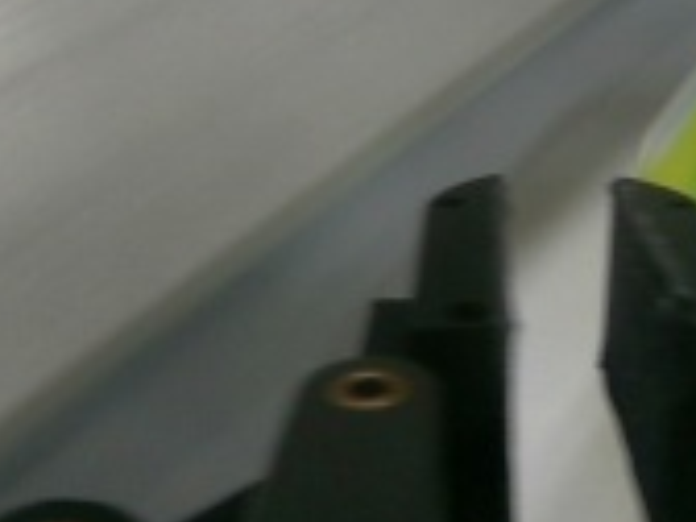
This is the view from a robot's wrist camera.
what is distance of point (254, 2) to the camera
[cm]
Around 23.5cm
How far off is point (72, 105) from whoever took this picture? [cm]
Around 21.3cm
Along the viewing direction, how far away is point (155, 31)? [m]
Around 0.228m
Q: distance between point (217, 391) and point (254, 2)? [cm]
Around 10.3cm
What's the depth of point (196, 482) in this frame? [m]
Around 0.176m
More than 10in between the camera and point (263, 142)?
No
